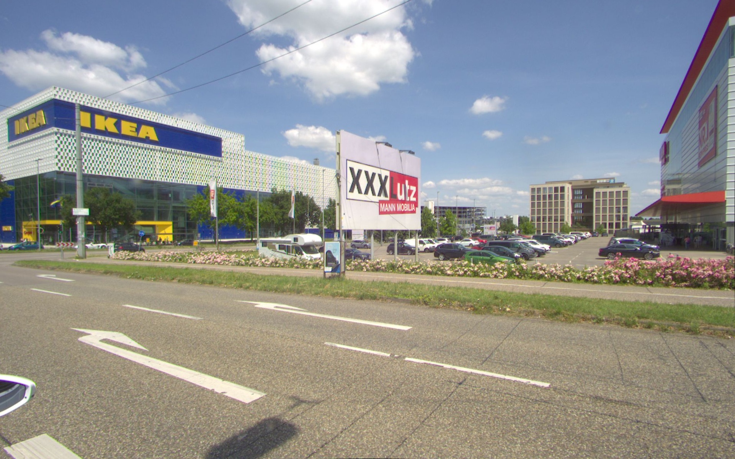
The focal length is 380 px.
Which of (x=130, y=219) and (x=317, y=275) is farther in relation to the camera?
(x=130, y=219)

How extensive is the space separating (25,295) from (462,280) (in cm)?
1238

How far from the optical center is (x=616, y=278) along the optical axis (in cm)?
1090

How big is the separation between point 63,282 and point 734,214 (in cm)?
5748

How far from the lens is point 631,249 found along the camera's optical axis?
3563cm

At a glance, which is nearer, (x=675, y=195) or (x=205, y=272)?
(x=205, y=272)

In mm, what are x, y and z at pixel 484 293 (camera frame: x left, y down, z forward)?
(-2668, 1259, 8631)

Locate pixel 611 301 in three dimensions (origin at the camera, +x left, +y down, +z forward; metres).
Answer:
(-4.91, 1.27, 7.58)

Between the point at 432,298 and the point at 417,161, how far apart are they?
15.4 meters

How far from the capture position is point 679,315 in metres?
6.43

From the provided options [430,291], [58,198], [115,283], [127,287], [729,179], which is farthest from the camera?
[58,198]

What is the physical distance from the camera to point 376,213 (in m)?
18.9

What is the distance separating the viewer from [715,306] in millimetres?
7289

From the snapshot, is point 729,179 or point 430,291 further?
point 729,179

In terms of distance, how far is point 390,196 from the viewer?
65.8 ft

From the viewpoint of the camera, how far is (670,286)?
33.6ft

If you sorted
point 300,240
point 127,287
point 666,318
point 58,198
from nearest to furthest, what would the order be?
point 666,318, point 127,287, point 300,240, point 58,198

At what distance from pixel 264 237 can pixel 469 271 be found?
27723 millimetres

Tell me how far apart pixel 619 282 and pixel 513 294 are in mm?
4473

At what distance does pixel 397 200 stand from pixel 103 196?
7296 cm

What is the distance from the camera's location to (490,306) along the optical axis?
770cm

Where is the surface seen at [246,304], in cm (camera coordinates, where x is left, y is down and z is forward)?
(282, 152, 869)

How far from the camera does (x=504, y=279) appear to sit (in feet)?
40.9
